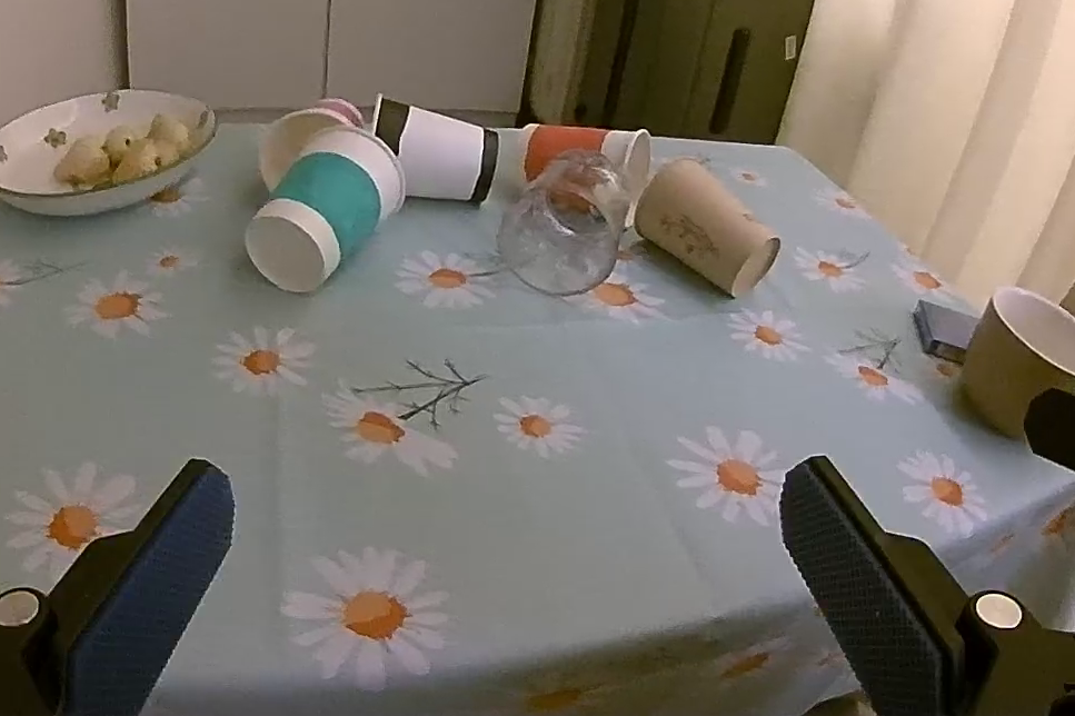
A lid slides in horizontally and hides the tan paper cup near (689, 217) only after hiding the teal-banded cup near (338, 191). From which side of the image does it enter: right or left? left
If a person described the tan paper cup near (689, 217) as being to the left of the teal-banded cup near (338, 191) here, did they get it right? no
